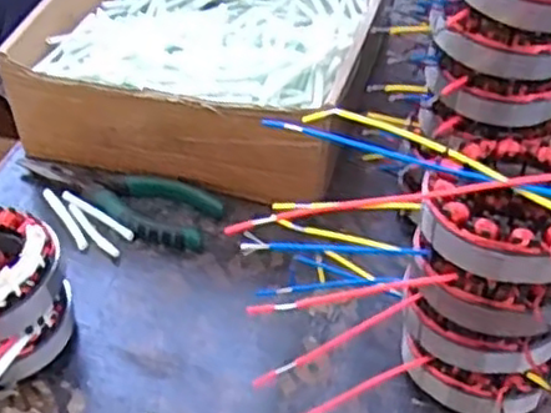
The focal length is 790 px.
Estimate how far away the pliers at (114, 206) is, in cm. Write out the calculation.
Edge pixels: (23, 158), (221, 219)
Real span parallel to the image plane ≈ 14.9 cm
Span in pixels = √((221 - 23)² + (219 - 158)²) = 207 px
Depth = focal length · real span / span in pixels = 790 · 14.9 / 207 = 56.9 cm
